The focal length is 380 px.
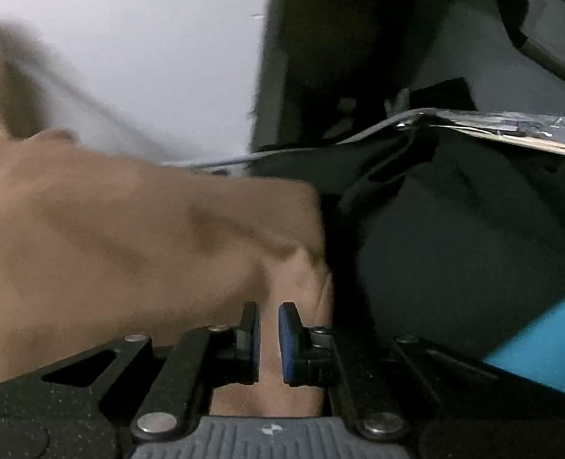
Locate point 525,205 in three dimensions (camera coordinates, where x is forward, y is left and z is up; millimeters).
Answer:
(202, -149, 14)

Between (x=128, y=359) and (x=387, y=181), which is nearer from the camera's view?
(x=128, y=359)

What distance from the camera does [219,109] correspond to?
0.746ft

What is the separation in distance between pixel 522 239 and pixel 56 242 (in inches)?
9.41

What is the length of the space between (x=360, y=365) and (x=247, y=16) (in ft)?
0.572

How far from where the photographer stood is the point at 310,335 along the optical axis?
9.7cm

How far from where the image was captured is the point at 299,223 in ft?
0.762

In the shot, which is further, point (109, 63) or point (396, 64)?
point (396, 64)

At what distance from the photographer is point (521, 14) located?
28.6cm

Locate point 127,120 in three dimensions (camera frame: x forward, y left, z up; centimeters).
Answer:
(23.6, 10.4, 7.3)

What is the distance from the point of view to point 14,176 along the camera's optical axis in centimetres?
18.6

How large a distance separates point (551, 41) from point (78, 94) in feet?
1.377

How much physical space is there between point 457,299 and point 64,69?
27.2 cm

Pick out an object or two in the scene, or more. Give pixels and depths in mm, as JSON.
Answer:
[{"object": "grey case", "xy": [552, 40], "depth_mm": 276}, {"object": "black bag", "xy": [459, 232], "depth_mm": 204}]

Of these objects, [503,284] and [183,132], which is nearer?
[503,284]

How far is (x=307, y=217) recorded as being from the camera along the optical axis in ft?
0.781

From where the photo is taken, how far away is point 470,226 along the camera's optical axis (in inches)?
7.97

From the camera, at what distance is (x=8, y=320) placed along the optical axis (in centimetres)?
12.8
